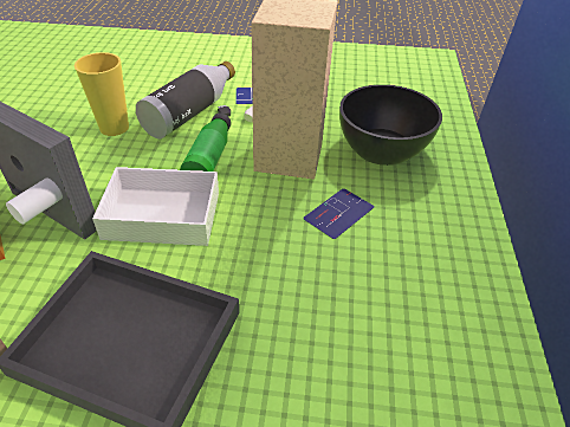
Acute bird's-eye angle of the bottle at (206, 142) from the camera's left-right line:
79 deg
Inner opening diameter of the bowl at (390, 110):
13.6 cm
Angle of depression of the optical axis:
44 deg
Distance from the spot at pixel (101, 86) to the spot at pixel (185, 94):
12.2 cm
